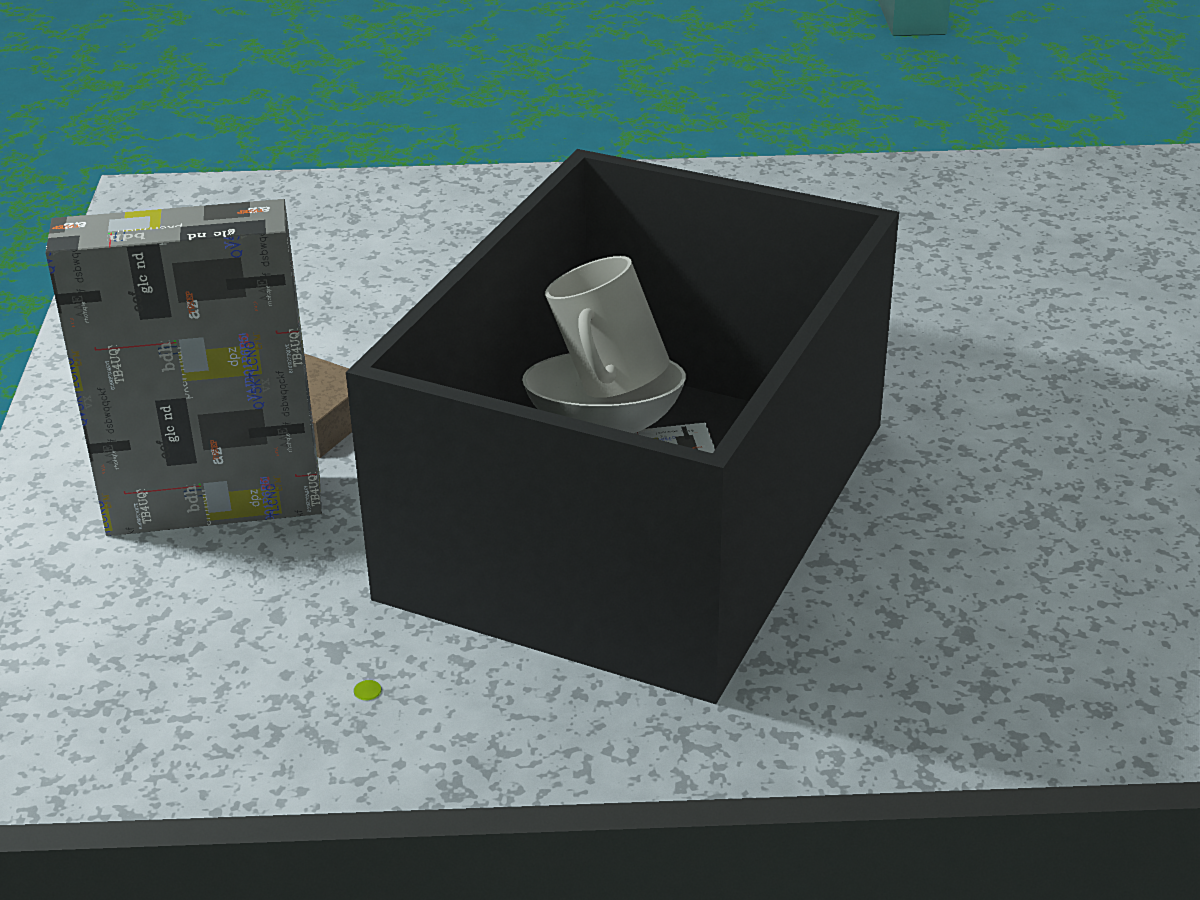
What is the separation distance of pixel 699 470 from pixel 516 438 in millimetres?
142

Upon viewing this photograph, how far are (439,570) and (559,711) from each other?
14.9cm

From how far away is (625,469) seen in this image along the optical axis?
130.9cm

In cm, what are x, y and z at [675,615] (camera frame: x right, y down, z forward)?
(5.5, 12.2, 136.5)

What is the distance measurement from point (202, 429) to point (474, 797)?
1.345ft

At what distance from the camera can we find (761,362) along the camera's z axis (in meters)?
1.693

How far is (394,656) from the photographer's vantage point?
1.447 meters

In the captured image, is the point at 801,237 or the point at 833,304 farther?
the point at 801,237

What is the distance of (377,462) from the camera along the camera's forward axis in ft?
4.633

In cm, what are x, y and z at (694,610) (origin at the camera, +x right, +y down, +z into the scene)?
(6.9, 11.7, 135.4)

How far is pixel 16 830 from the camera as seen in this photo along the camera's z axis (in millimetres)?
1031

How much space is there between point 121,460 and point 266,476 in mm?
119

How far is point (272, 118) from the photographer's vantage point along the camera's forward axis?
371.0 cm

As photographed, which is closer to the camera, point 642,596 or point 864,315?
point 642,596

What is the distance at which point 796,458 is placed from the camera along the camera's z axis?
4.739ft

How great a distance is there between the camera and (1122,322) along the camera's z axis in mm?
1832

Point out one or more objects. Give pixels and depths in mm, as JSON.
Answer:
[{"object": "box", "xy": [187, 364], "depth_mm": 1491}]

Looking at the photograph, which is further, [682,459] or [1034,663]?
[1034,663]
